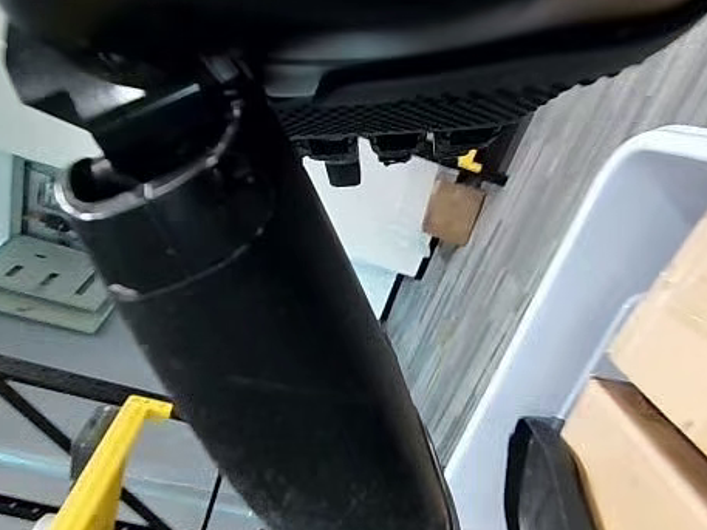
Check which of the surface at (430,498) and the surface at (296,206) is farther from the camera. Answer: the surface at (430,498)
From the camera, how far is the surface at (204,295), in cm? Answer: 6.0 cm
If I'm looking through this camera, how far away is the surface at (621,47), in cm? Answer: 5.5 cm
From where this photo was taken, how far away is the surface at (215,292), in cm? Answer: 6.1 cm
What's the distance from my viewpoint to the surface at (314,207), in cm? Answer: 7.1 cm
